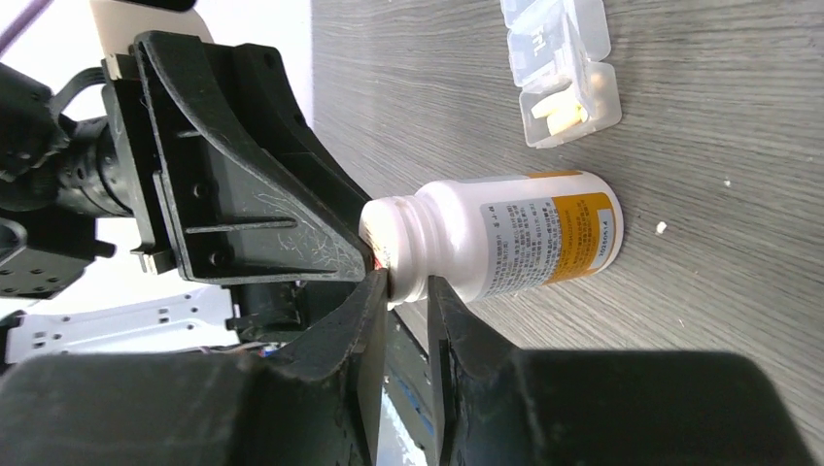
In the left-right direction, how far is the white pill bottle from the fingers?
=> right 0.037 meters
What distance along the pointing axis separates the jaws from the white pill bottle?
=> 0.016 meters
